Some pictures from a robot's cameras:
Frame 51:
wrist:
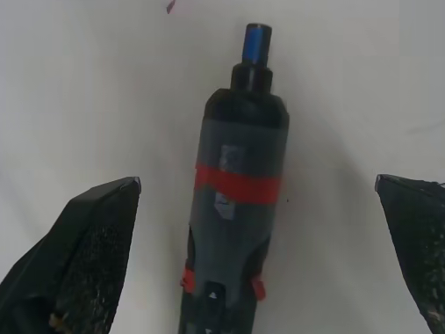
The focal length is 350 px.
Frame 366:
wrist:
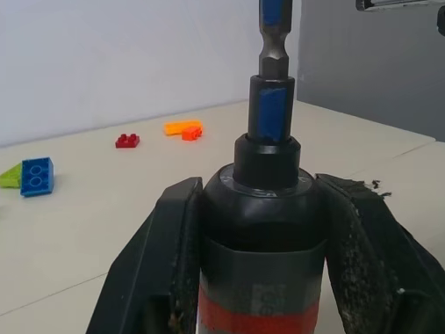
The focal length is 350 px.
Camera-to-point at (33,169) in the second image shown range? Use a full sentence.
Relative to the camera, the point at (33,169) in the second image shown sits at a depth of 17 inches.
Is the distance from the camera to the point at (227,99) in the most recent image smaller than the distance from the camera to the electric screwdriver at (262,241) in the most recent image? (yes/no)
No
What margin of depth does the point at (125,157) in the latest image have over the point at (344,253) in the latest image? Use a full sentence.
How much farther the point at (125,157) in the latest image is than the point at (344,253) in the latest image from the camera: 18 inches.
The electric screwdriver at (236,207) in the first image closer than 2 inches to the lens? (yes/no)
No
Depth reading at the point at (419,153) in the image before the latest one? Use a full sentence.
The z-distance from the camera to the point at (419,153) in the image before the latest one is 5 inches.
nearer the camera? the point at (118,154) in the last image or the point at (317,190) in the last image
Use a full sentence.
Depth-wise, of the point at (118,154) in the last image and the point at (317,190) in the last image, the nearer is the point at (317,190) in the last image.
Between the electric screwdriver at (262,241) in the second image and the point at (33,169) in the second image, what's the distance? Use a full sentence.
Measured in 3D, the distance from the electric screwdriver at (262,241) in the second image to the point at (33,169) in the second image is 17 inches.
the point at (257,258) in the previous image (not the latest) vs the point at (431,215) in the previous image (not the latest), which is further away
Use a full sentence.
Between the point at (257,258) in the previous image (not the latest) and the point at (431,215) in the previous image (not the latest), the greater distance from the camera belongs to the point at (257,258) in the previous image (not the latest).
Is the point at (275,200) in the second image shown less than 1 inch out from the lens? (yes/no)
No
